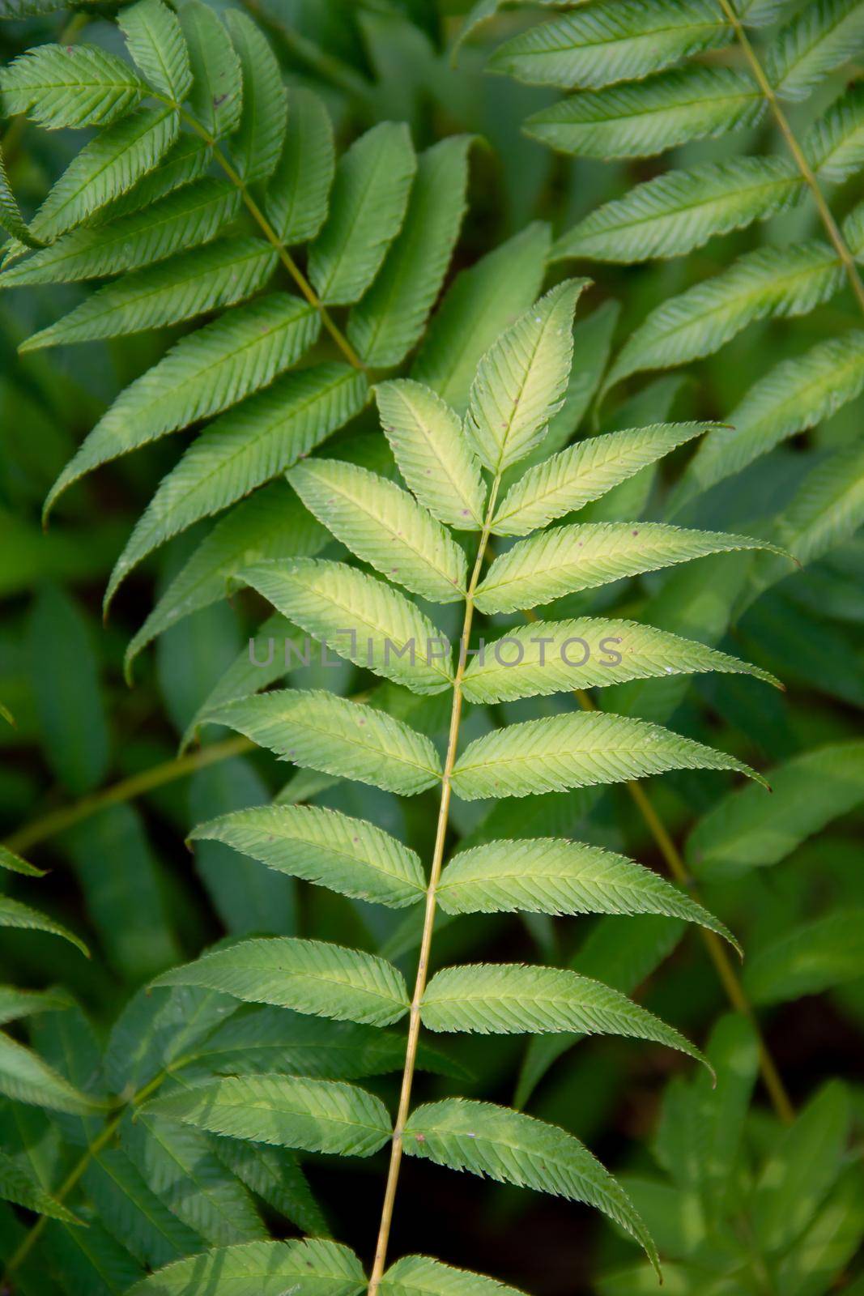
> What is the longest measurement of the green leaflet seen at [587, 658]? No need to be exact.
8 centimeters, roughly.
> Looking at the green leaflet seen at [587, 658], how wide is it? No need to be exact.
Somewhere near 2 centimeters.
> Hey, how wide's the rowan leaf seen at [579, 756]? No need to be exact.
Maybe 2 centimeters.
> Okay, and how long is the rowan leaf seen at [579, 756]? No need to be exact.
It's about 8 centimeters long.
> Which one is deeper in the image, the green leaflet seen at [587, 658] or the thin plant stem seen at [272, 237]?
The thin plant stem.
